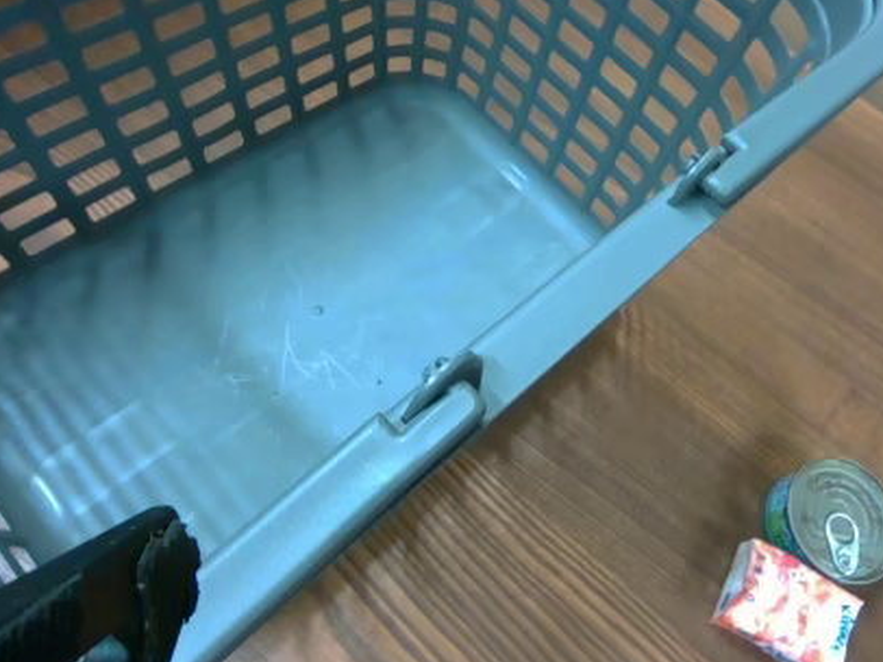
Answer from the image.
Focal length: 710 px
Prompt: Viewed in portrait after a clockwise quarter-turn, does the red packet at (786, 608) lie toward the bottom or top?
Response: Bottom.

Prompt: If a plan requires the red packet at (786, 608) to be left of the gripper in the camera view, is that requirement met?
Response: No.

